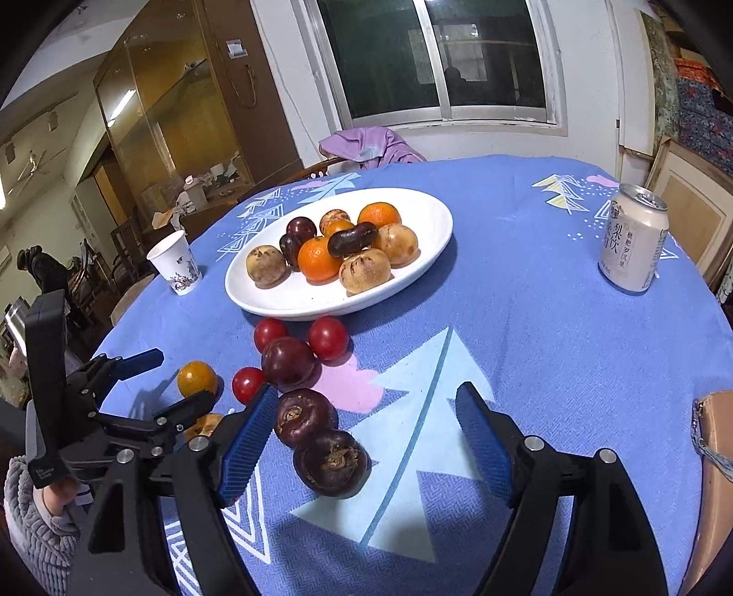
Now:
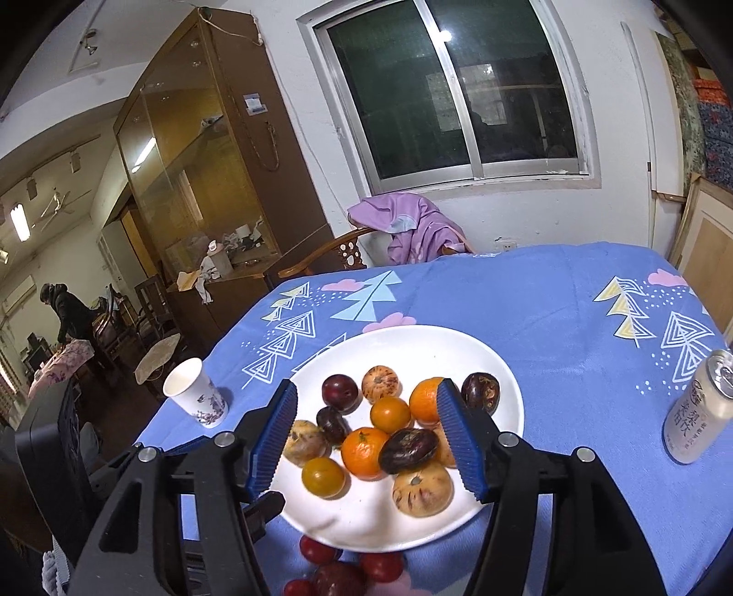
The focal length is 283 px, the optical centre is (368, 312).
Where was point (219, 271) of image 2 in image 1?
[194, 205]
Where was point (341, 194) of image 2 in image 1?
[315, 133]
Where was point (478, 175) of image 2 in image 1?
[446, 116]
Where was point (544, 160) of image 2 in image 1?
[512, 107]
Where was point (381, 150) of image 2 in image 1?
[355, 93]
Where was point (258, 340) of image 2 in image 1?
[233, 230]
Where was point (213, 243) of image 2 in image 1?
[190, 178]
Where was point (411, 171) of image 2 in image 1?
[382, 112]
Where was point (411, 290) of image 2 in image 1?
[369, 179]
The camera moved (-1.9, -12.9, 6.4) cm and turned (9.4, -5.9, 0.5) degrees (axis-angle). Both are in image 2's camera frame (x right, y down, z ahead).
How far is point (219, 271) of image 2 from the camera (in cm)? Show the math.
In image 1: (194, 205)
Lens distortion: too large to triangulate
Depth by eye ≈ 124.0 cm
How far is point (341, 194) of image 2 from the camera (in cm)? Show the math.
In image 1: (315, 133)
Lens distortion: too large to triangulate
Depth by eye ≈ 135.1 cm
